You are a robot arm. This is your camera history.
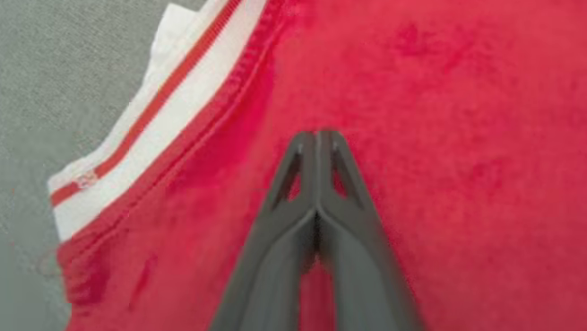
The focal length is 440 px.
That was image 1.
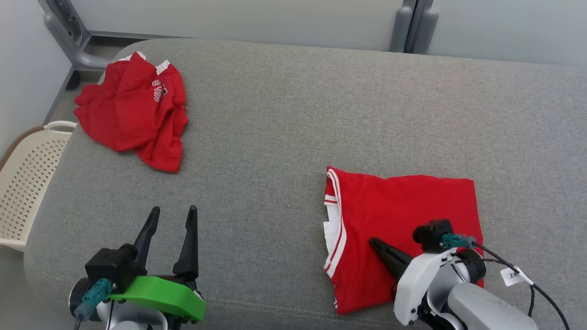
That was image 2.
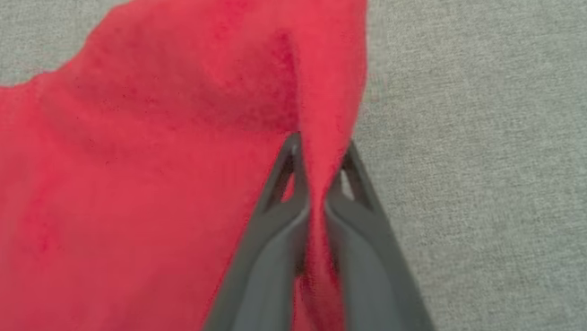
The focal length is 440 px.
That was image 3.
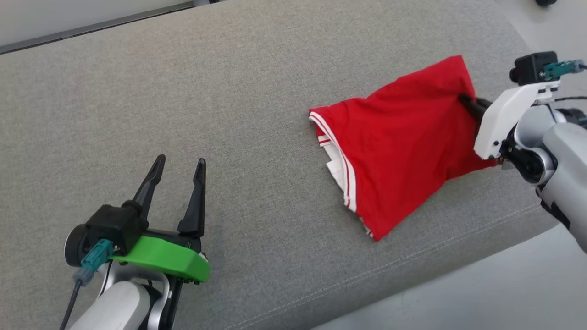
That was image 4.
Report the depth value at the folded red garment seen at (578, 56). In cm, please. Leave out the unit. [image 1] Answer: 9.2
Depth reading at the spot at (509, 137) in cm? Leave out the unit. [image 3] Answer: 19.7
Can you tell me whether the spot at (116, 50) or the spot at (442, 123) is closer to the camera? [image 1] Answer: spot at (442, 123)
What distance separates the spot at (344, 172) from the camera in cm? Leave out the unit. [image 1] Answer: 9.0
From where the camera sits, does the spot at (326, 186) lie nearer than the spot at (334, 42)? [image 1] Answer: yes
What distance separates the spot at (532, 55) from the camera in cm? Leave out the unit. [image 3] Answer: 20.7
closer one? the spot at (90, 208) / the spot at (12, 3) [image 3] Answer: spot at (90, 208)
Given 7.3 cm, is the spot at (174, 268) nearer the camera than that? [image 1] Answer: no
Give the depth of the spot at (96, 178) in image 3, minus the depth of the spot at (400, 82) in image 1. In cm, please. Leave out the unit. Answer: 6.4
